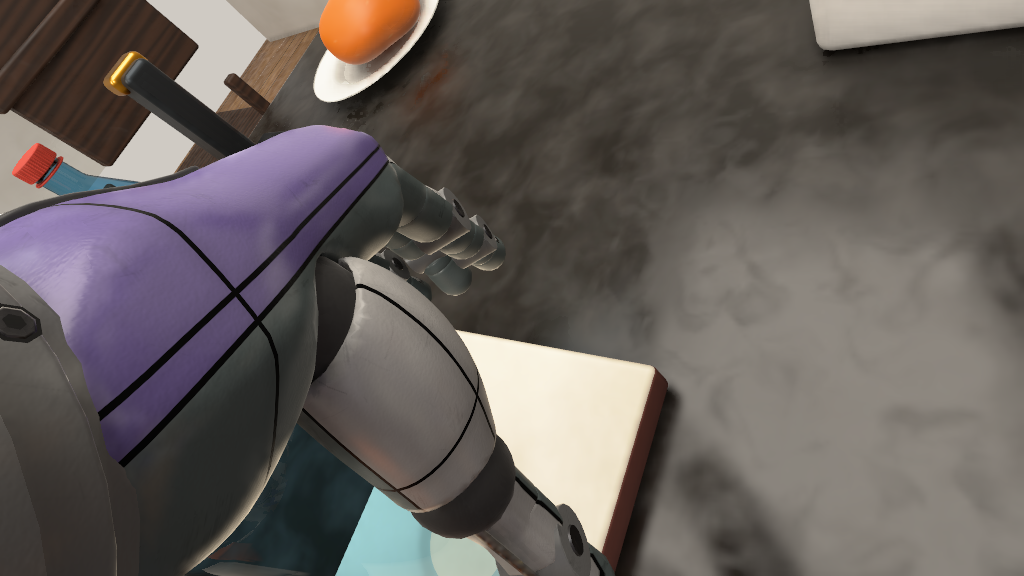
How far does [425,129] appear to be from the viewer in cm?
58.6

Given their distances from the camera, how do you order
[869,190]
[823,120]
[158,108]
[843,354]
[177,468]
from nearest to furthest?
[177,468] < [843,354] < [869,190] < [823,120] < [158,108]

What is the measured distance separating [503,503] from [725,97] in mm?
363

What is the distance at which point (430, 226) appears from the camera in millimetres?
165

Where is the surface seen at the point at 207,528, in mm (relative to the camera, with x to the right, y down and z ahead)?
(-34, 27, 63)

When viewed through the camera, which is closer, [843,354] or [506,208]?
[843,354]

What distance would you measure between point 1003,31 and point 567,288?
0.279 metres

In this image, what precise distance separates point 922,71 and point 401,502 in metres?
0.373

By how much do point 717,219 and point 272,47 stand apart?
3977 millimetres

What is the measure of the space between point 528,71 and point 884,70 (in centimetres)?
29.5

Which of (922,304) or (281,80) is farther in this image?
(281,80)

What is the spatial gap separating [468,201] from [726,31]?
23.7 cm

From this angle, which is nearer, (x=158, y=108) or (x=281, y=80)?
(x=158, y=108)

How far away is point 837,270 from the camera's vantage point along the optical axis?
29.6cm

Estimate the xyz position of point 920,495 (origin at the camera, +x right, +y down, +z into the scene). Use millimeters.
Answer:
(168, 85, 234)

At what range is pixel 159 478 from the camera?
0.183 feet

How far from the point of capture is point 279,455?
7.6cm

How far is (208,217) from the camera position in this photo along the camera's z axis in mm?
72

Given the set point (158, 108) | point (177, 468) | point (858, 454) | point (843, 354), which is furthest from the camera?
point (158, 108)

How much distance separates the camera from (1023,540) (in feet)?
0.696

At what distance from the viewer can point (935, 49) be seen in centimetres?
32.6

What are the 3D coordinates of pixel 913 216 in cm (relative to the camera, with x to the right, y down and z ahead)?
(20.3, -3.6, 28.9)

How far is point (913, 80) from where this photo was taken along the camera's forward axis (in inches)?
12.77
